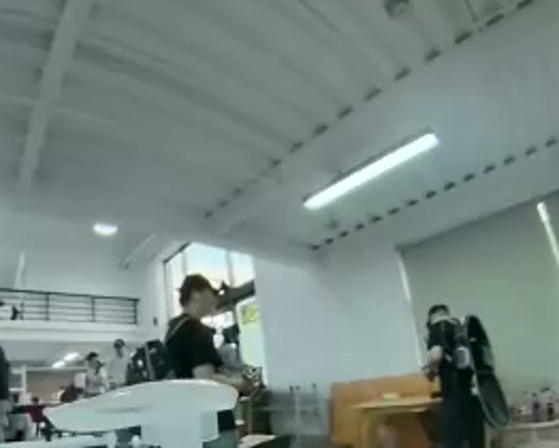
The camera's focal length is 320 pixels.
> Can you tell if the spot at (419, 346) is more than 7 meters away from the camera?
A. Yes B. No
B
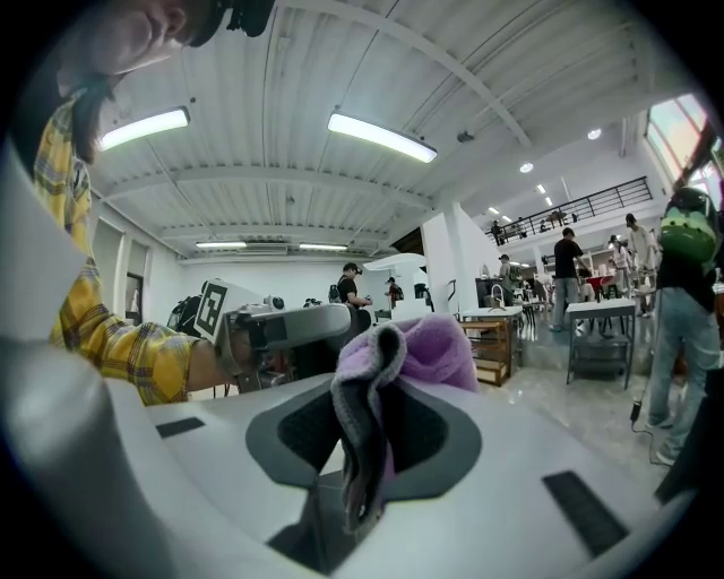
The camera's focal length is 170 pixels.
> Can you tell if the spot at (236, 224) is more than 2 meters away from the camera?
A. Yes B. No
A
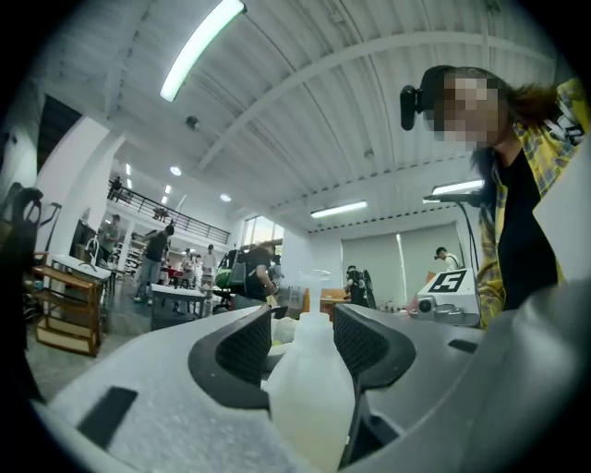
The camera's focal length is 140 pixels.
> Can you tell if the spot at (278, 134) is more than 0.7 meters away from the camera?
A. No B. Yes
B
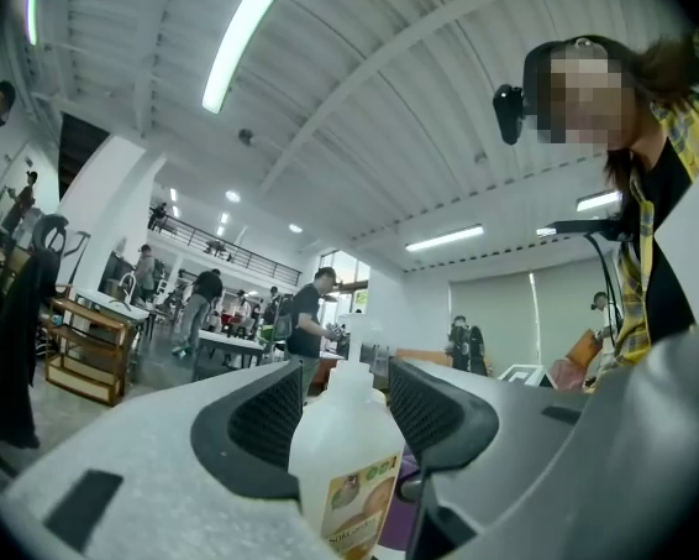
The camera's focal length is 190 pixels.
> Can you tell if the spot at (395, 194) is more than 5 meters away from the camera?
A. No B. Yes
A
